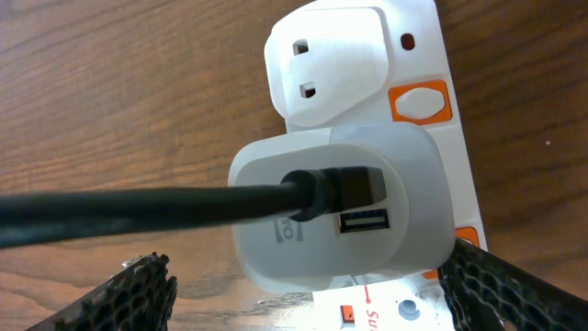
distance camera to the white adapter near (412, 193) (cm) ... 7.8
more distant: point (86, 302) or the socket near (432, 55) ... socket near (432, 55)
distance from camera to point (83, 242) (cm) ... 20.4
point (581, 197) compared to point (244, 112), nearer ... point (581, 197)
